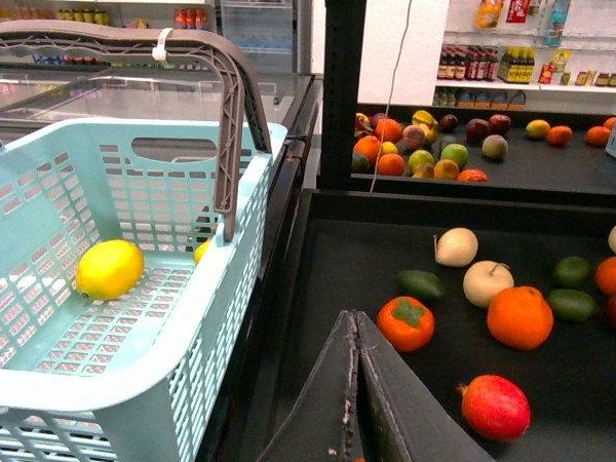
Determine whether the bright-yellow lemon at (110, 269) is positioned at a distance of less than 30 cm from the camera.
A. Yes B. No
B
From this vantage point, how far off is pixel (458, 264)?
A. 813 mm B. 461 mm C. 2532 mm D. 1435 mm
A
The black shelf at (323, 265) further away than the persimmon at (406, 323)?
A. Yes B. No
A
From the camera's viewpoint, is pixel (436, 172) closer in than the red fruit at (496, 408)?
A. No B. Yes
A
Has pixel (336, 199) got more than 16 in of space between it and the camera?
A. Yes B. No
A
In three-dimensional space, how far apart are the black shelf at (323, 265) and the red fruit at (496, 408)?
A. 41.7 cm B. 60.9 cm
A
